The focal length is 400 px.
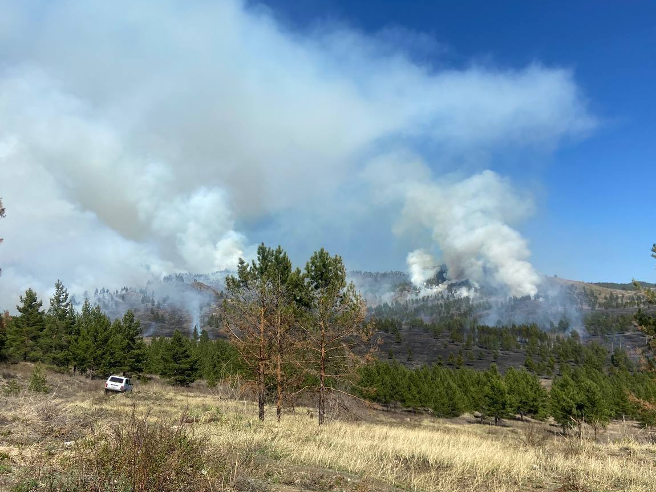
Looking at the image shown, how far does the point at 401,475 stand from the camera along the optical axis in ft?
24.6

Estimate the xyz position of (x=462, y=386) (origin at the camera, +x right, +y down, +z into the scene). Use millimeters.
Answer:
(19585, 20675, 58112)

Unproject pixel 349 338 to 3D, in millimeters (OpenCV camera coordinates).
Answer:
(1017, 4509, 19077)

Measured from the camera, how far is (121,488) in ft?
12.1

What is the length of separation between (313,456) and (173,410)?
11489 millimetres

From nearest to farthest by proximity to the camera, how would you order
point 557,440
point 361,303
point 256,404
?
1. point 557,440
2. point 361,303
3. point 256,404

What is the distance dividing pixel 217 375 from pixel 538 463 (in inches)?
1765

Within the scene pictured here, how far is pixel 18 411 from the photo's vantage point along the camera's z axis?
7302 millimetres

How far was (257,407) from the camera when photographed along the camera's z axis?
62.7 feet

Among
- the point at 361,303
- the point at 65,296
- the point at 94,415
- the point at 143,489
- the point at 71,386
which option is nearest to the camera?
the point at 143,489

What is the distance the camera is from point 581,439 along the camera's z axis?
38.5ft

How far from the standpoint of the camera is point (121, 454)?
428 centimetres

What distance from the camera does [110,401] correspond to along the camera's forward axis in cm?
2004

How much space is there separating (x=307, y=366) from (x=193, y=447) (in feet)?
42.6

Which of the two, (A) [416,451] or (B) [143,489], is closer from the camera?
(B) [143,489]

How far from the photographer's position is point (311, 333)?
1725 centimetres

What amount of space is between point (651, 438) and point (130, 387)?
33366 millimetres

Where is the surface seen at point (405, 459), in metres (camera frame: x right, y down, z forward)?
(1.74, 4.81, 8.86)

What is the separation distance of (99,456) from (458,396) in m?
54.3

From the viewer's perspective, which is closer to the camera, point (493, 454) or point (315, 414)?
point (493, 454)

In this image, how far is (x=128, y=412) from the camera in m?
10.4

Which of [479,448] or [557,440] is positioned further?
[557,440]

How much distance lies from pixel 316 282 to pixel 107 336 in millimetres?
35035
